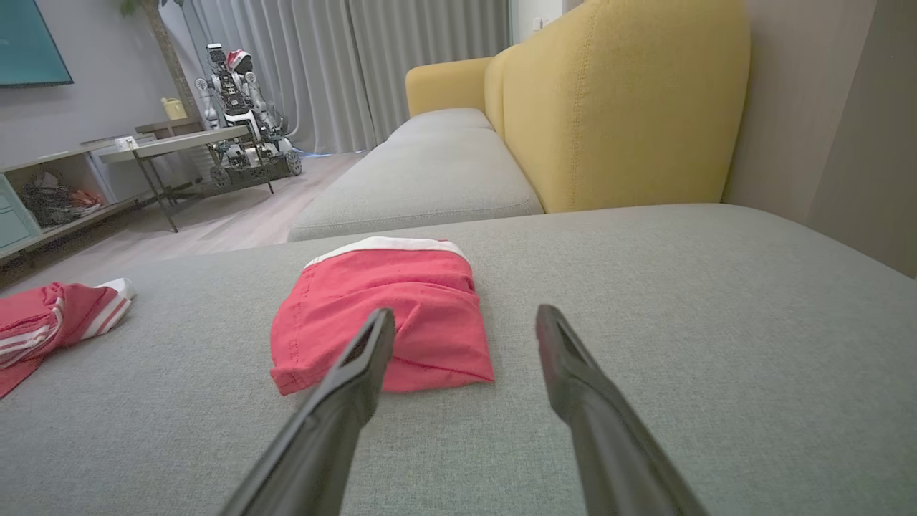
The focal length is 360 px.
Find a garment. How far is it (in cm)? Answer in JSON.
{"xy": [405, 274], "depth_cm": 29.2}
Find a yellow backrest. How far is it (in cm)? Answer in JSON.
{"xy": [616, 112], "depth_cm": 57.5}
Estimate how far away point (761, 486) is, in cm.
18.0
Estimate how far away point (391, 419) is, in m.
0.237
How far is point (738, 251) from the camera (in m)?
0.376
